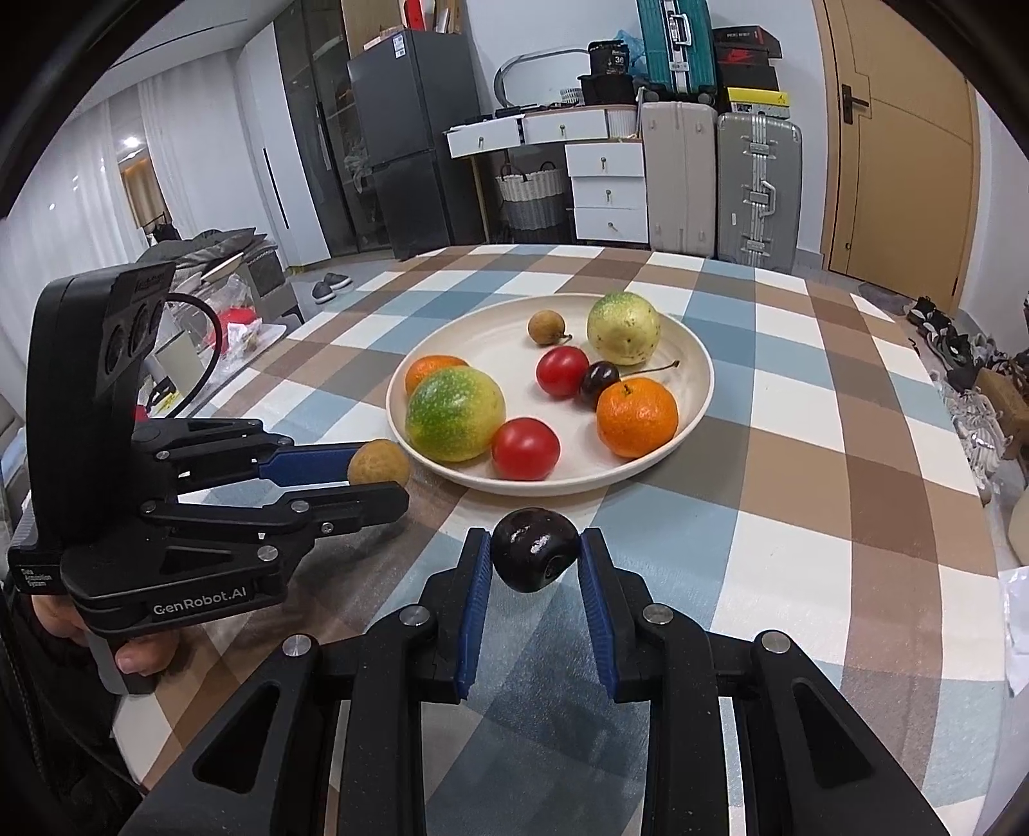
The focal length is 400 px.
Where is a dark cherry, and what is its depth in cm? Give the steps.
Position in the image: (534, 557)
Edge pixels: (508, 513), (557, 578)
Apparent size = √((557 − 508)² + (578 − 513)²) = 81 px
True size ≈ 2.7 cm
Distance from the camera = focal length × true size ÷ apparent size = 400 × 2.7 ÷ 81 = 13.3 cm
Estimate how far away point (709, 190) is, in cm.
141.7
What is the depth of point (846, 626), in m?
0.131
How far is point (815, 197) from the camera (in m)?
1.473
